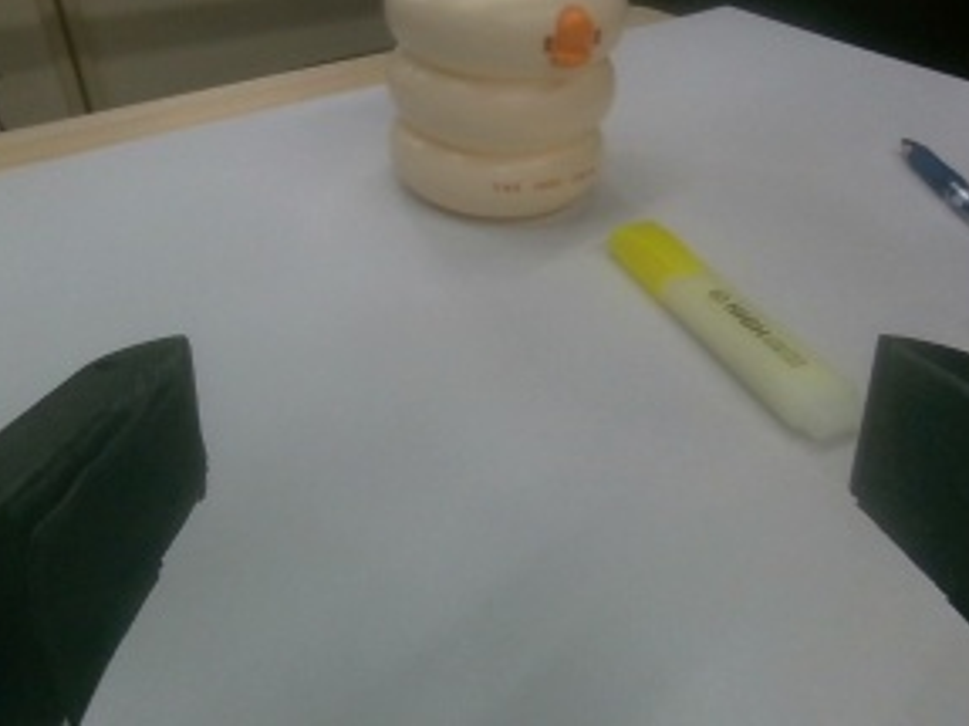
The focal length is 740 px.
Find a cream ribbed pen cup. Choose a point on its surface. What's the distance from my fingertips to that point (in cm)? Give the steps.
Where the fingertips would meet: at (515, 369), depth: about 11.4 cm
Cream ribbed pen cup: at (504, 11), depth: about 27.6 cm
Ahead = object depth - fingertip depth = 27.6 - 11.4 = 16.2 cm
Right of the fingertips: about 1.0 cm
Down from the fingertips: about -12.4 cm
Total distance = sqrt(ahead^2 + right^2 + down^2) = sqrt(16.2^2 + 1.0^2 + (-12.4)^2) = 20.4 cm
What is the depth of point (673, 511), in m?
0.213
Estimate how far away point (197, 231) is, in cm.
32.1
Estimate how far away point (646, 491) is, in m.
0.219
